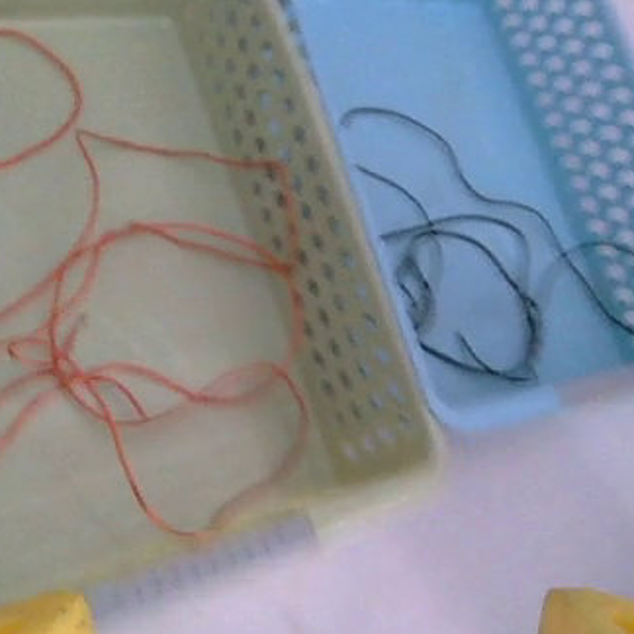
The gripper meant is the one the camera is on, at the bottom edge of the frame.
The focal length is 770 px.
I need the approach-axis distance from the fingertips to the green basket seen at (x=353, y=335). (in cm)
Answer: ~23.1 cm
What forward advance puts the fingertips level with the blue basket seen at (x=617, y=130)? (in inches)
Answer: ~15.1 in
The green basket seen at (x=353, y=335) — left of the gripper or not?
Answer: no
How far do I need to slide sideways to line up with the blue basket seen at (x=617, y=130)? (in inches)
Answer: 6.9 in right
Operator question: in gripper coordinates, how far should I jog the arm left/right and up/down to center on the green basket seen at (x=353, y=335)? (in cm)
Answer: 1.8 cm right / 6.8 cm down
